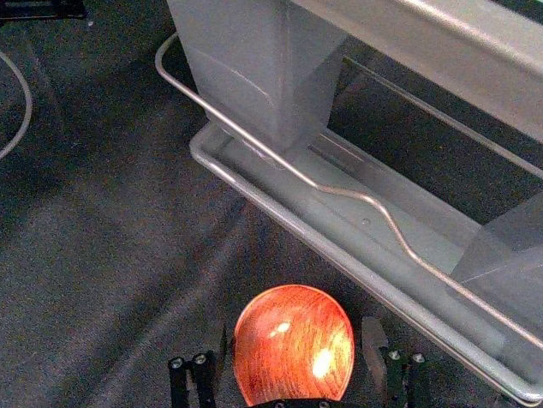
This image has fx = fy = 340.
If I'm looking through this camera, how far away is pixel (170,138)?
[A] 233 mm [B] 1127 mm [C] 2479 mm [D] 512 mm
[A] 233 mm
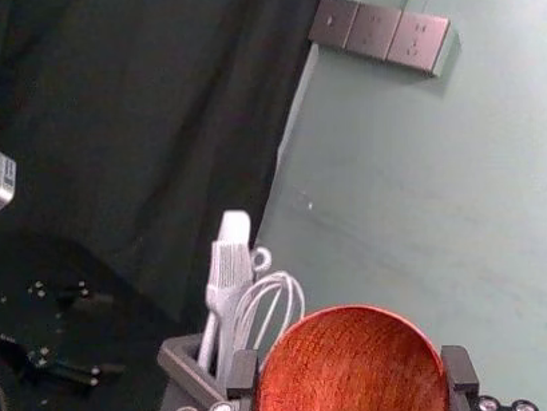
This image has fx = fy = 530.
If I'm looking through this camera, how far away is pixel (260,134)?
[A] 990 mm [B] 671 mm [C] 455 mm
[A] 990 mm
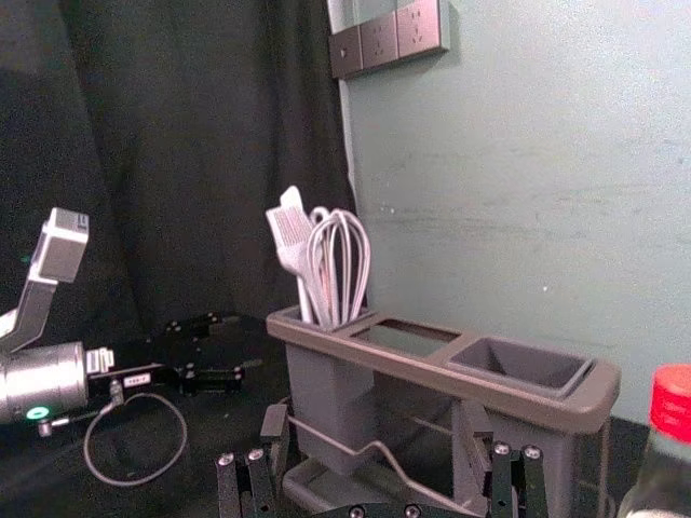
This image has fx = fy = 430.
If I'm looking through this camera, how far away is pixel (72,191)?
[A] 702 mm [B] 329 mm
[A] 702 mm
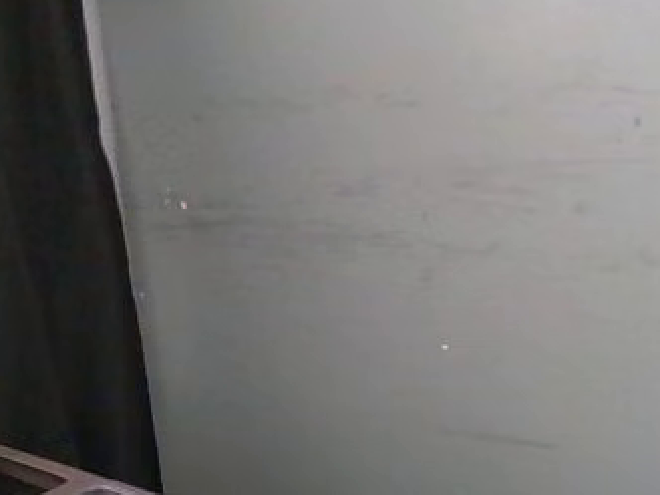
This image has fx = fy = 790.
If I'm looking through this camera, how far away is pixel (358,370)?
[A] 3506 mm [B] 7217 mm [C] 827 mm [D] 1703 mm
[C] 827 mm
